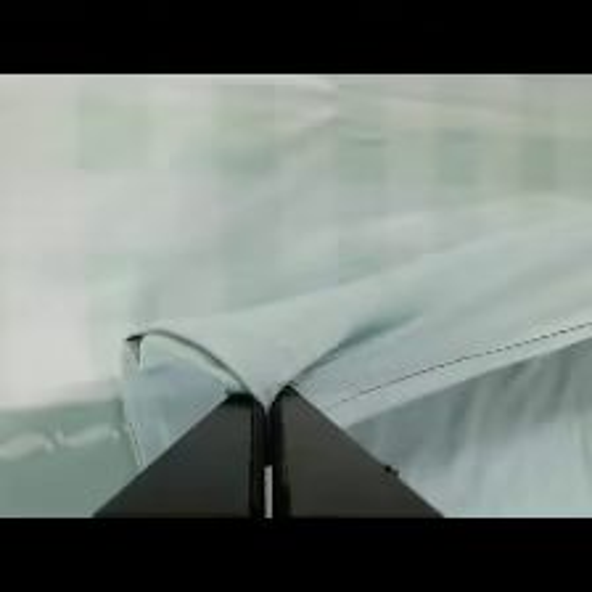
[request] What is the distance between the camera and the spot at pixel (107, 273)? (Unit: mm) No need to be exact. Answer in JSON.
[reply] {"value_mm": 337}
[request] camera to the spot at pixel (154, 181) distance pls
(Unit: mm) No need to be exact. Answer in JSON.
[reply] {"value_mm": 347}
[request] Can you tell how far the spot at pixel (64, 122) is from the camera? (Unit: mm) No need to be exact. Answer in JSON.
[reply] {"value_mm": 327}
